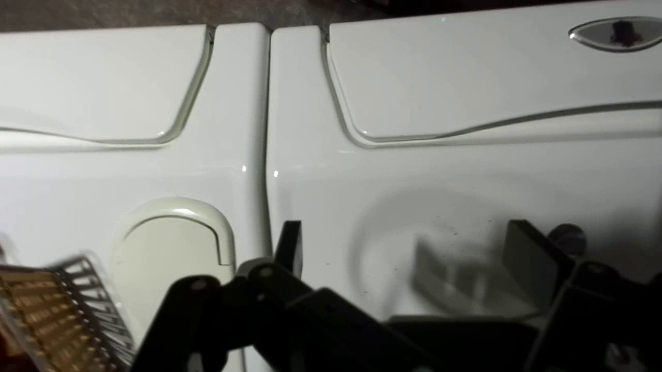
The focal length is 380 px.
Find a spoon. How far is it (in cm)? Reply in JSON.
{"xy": [567, 237], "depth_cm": 34.3}
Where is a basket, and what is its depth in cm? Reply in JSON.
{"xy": [49, 314], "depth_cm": 36.8}
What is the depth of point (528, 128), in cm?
35.5
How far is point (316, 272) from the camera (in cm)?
39.8
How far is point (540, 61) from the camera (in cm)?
37.1
